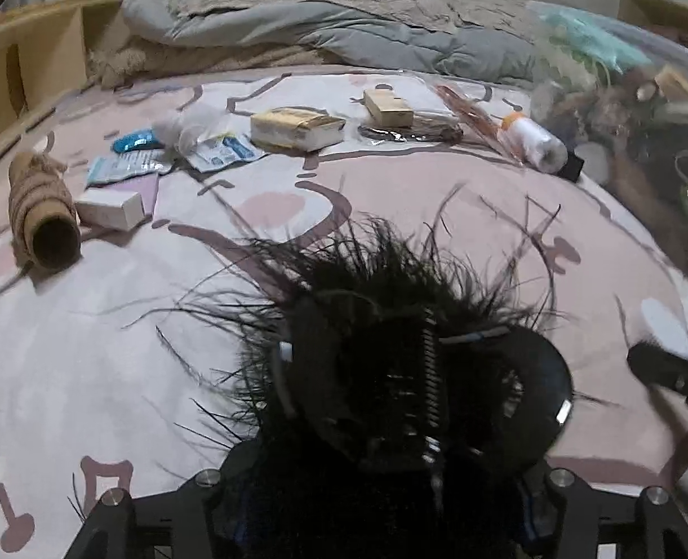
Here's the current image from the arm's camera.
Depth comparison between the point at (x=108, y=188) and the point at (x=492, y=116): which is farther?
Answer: the point at (x=492, y=116)
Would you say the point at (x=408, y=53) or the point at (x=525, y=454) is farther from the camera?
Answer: the point at (x=408, y=53)
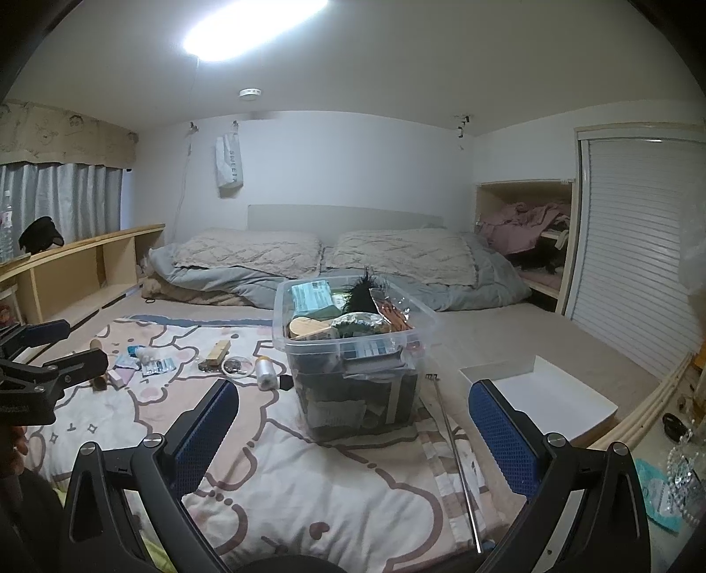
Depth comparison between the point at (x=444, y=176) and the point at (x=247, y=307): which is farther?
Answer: the point at (x=444, y=176)
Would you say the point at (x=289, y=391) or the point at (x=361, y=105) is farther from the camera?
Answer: the point at (x=361, y=105)
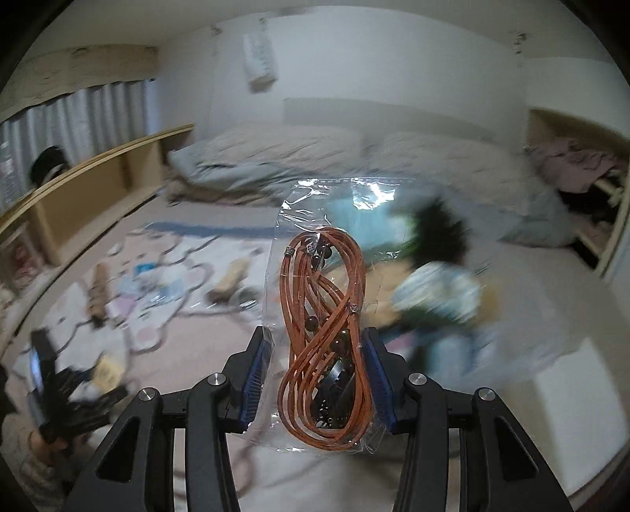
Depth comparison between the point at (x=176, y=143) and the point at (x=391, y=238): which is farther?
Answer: the point at (x=176, y=143)
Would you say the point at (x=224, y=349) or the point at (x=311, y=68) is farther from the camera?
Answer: the point at (x=311, y=68)
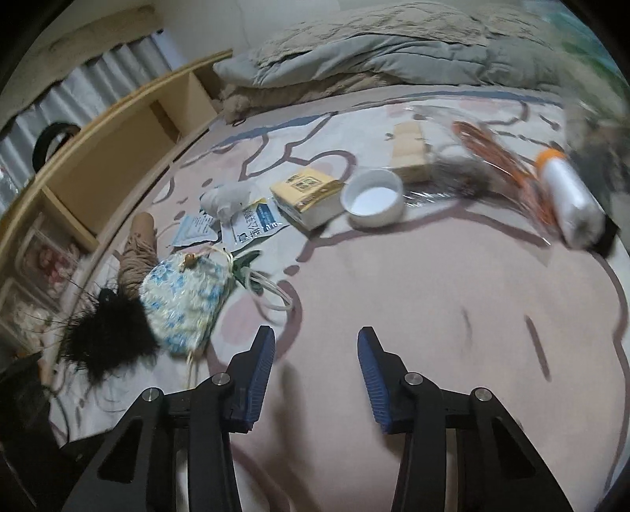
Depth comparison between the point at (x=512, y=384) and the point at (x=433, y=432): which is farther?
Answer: the point at (x=512, y=384)
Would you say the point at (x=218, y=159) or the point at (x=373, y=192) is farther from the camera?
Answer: the point at (x=218, y=159)
